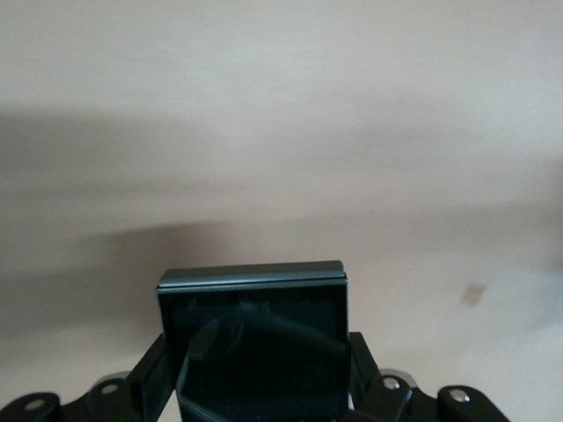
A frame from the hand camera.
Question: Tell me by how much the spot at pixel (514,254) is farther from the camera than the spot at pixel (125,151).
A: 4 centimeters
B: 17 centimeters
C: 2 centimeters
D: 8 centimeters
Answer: B: 17 centimeters

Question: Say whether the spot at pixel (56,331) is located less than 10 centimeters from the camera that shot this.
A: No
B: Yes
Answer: A: No

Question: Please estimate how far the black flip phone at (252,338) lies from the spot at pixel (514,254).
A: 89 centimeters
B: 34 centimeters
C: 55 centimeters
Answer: B: 34 centimeters

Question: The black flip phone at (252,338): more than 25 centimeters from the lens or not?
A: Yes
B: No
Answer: B: No

